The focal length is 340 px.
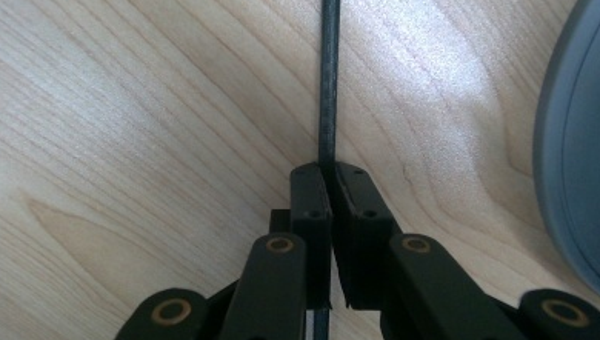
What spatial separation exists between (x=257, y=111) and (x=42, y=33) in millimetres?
66

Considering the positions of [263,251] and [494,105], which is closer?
[263,251]

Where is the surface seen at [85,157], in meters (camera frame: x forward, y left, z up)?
(0.107, 0.069, 0.004)

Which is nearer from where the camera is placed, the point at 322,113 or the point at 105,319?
the point at 322,113

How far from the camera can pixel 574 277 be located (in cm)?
11.5

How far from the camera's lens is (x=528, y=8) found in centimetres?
9.1

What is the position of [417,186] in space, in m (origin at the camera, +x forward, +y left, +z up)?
(0.107, -0.037, -0.005)

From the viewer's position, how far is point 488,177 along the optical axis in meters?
0.105

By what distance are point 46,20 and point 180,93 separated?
4.2 centimetres

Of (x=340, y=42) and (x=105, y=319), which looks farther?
(x=105, y=319)

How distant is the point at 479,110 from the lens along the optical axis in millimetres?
99

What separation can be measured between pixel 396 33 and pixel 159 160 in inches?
3.19

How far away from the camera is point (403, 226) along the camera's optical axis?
111 millimetres

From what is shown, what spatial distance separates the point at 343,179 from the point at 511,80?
5.9 centimetres

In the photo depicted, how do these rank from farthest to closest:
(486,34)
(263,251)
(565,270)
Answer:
1. (565,270)
2. (486,34)
3. (263,251)

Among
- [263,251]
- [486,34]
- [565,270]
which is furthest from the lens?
[565,270]

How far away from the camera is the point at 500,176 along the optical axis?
0.105 meters

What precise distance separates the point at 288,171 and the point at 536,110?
0.076 m

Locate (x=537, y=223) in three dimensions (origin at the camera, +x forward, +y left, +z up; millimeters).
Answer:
(110, -78, -18)

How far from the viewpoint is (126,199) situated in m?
0.111

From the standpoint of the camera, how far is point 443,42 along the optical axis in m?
0.094

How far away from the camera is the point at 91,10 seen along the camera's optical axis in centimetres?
9.4

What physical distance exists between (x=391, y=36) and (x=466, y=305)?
0.072 meters
